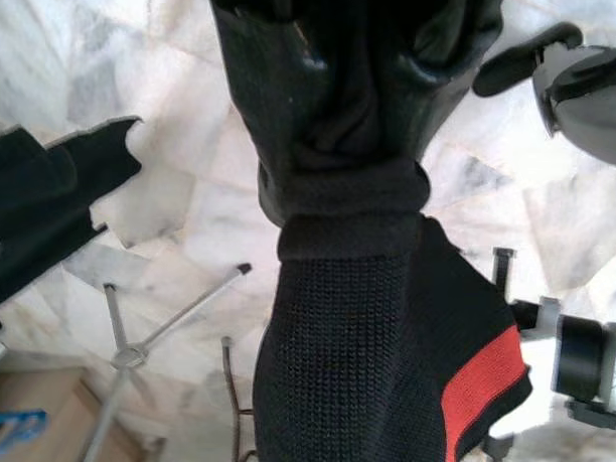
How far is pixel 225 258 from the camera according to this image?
3.540 ft

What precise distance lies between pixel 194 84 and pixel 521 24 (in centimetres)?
63.4

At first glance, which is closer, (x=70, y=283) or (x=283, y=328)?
(x=283, y=328)

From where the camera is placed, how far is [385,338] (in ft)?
0.234

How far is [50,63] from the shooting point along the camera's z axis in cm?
86.9

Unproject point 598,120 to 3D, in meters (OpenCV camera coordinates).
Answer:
(0.258, -0.098, 0.359)

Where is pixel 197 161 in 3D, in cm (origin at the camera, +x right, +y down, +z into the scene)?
(-25.9, -16.3, 94.1)

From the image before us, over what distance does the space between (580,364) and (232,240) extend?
0.878m

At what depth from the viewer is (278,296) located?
0.079m

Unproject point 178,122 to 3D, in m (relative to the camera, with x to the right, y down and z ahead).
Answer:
(-0.290, -0.244, 0.898)

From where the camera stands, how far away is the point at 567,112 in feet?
1.328

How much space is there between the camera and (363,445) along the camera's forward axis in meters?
0.073

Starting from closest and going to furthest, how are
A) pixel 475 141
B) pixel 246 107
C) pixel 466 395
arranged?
pixel 246 107
pixel 466 395
pixel 475 141

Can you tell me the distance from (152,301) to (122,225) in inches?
10.28

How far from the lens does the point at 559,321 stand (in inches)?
10.35

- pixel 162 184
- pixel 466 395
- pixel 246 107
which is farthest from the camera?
pixel 162 184

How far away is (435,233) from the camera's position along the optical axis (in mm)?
149

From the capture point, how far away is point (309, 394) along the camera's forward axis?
7.1 cm

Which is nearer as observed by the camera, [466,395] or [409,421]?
[409,421]

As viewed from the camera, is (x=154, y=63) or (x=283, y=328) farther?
(x=154, y=63)

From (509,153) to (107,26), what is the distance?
0.859 m

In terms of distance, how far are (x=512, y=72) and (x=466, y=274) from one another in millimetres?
702
